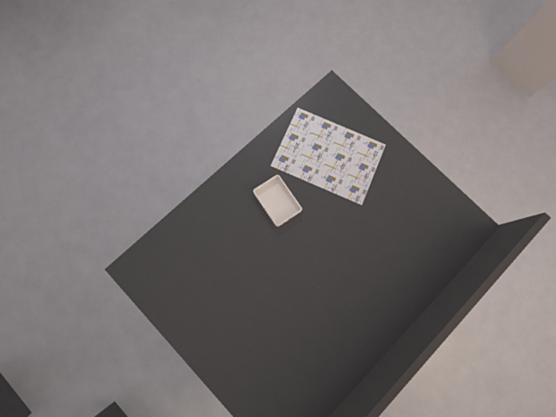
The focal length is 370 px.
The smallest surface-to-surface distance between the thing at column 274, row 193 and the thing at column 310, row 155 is 2.3cm.
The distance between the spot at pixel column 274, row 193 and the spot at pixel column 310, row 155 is 16.4cm.
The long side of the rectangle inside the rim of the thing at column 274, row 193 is 12.2cm.
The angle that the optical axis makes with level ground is 78°.
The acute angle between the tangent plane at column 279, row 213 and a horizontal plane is 0°.
